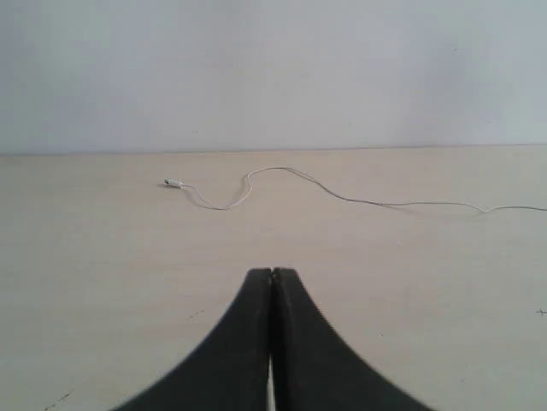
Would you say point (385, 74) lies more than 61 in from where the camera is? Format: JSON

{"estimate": false}

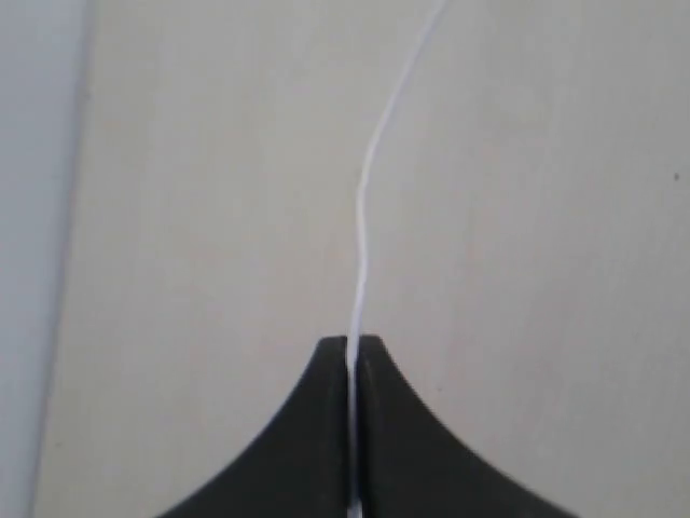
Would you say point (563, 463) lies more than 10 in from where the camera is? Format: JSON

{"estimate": false}

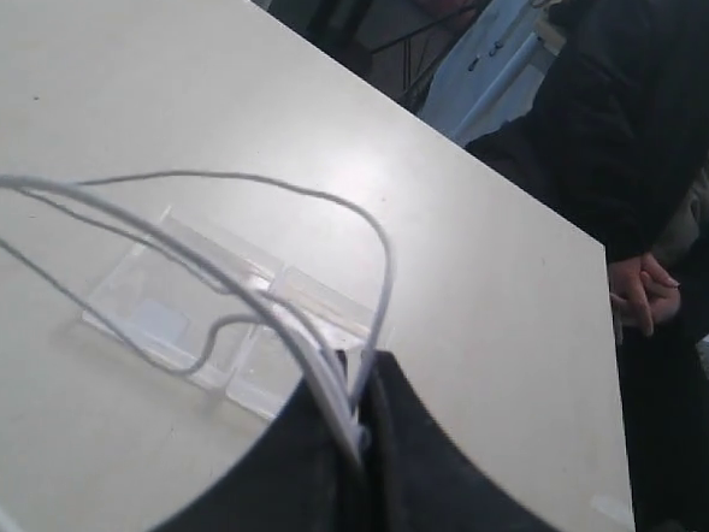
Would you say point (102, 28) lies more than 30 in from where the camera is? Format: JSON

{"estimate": false}

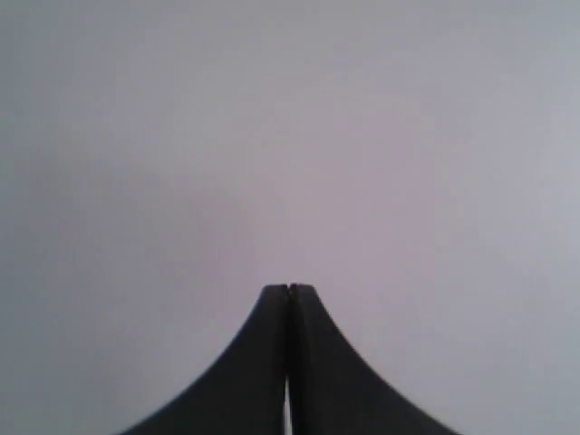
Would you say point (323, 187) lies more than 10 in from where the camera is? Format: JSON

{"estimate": true}

